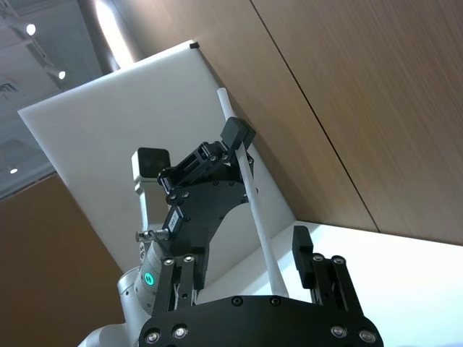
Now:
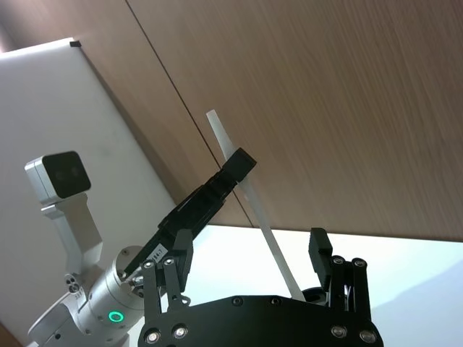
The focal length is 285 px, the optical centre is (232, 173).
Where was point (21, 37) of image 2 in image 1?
[148, 46]
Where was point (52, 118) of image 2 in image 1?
[175, 117]
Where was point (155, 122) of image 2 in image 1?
[270, 117]
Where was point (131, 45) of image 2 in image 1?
[249, 40]
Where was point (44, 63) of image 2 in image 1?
[169, 67]
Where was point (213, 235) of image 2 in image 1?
[328, 236]
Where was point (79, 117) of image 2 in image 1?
[198, 115]
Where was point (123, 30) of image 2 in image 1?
[241, 25]
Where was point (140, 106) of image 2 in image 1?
[254, 101]
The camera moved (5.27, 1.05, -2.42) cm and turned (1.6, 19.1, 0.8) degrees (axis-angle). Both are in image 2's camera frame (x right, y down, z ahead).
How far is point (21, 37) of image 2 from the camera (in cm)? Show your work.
Match in image 1: (148, 46)
Lens distortion: small
Without the rotation = (148, 46) rotated by (-1.6, -19.1, -0.8) degrees = (28, 36)
Parallax in x = 28 - 21 = 7 px, too small to triangulate
Estimated depth ≈ 113.3 cm
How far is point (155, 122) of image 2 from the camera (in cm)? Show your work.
Match in image 1: (270, 117)
Lens distortion: small
Without the rotation = (270, 117) rotated by (-1.6, -19.1, -0.8) degrees = (173, 125)
Parallax in x = 173 - 155 = 18 px
Pixels from centre = 173 - 232 = -59 px
Depth = (focal length · move right - pixels from centre · move ahead) / parallax = (285 · 5.27 - (-59) · (-2.42)) / 18 = (1501.95 - 142.78) / 18 = 1359.17 / 18 = 75.5 cm
